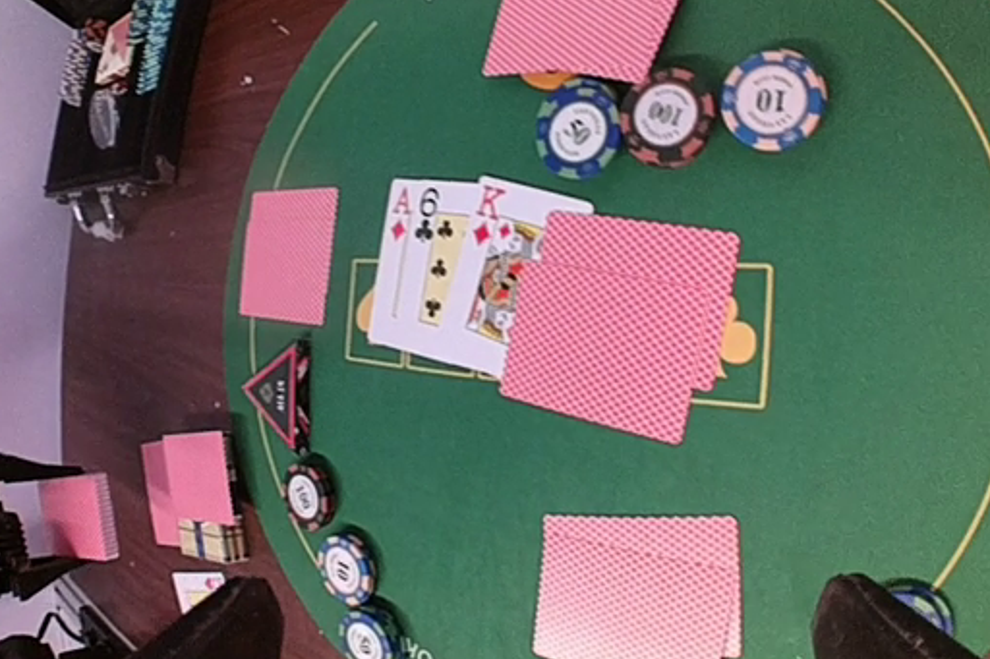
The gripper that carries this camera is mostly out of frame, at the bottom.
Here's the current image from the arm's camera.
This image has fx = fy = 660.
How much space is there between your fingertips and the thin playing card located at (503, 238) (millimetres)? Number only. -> 226
